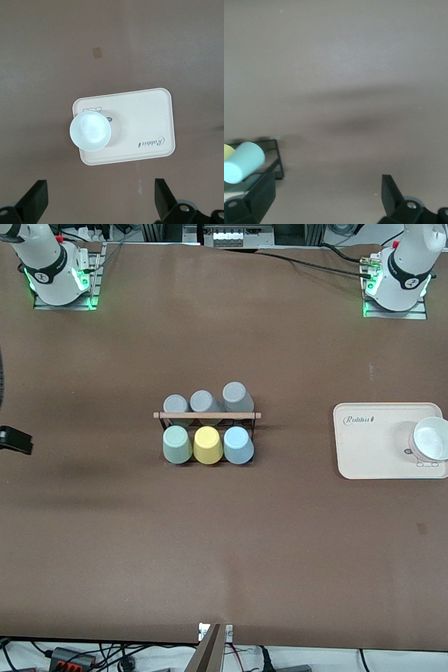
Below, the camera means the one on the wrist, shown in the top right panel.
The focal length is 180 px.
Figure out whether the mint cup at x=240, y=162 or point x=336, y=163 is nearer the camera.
mint cup at x=240, y=162
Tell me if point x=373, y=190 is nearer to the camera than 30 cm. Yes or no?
no
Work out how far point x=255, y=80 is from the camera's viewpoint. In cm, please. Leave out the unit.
52.3
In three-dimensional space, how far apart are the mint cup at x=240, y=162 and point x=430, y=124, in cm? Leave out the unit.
49.3
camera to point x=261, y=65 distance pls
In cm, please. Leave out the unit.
51.3
